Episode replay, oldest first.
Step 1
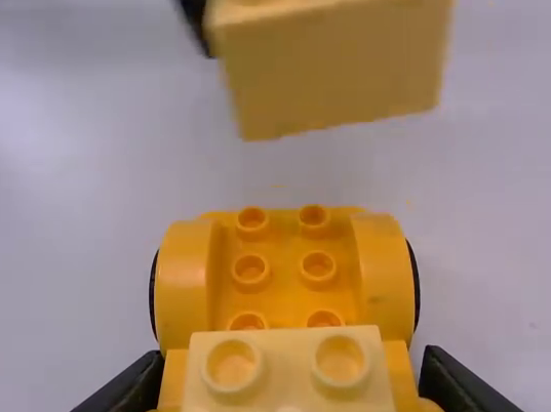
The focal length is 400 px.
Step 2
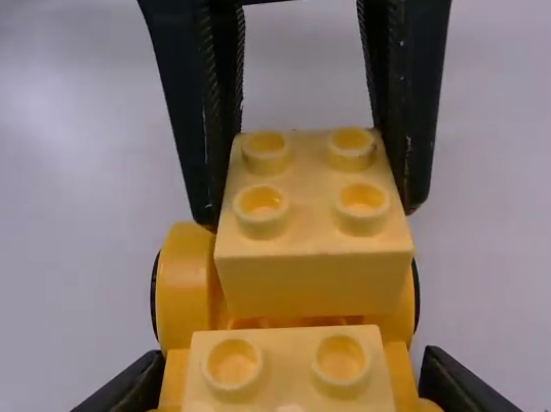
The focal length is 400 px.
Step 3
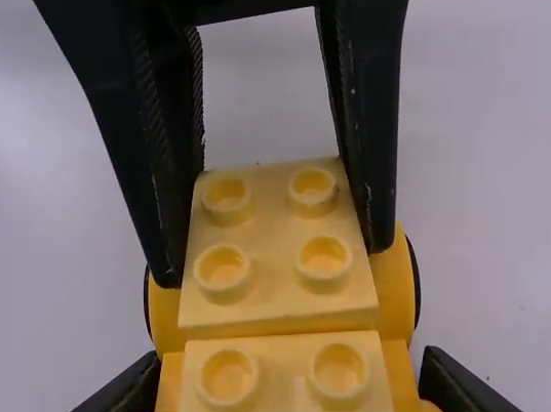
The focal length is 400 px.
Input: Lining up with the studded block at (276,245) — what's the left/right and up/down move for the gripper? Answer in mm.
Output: left: 3; up: 39
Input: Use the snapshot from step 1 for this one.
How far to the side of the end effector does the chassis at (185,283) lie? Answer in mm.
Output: left: 23
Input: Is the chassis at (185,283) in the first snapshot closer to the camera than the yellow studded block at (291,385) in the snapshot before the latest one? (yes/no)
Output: no
